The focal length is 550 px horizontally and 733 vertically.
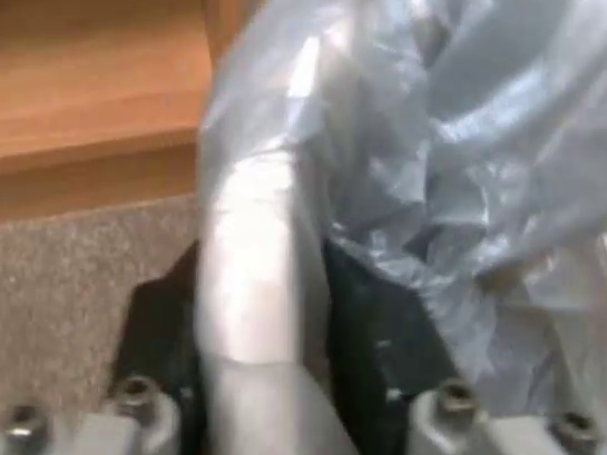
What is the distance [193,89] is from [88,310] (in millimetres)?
138

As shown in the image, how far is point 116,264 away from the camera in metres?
0.380

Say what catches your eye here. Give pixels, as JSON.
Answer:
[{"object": "bag", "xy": [511, 132]}]

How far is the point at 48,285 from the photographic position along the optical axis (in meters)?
0.367

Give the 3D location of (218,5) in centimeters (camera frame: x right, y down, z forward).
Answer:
(-4.9, -9.5, 30.8)

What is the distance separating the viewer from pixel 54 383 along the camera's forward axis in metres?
0.340

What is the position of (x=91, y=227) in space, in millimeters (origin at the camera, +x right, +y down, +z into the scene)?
(-159, -1, 388)

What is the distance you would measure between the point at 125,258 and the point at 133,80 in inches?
3.78

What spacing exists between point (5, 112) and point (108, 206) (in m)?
0.088

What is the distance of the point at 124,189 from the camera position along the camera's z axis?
389mm

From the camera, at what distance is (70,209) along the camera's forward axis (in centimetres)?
38.7

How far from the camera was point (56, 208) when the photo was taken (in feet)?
1.259

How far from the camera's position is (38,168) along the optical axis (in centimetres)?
35.3

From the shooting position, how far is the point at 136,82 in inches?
14.49
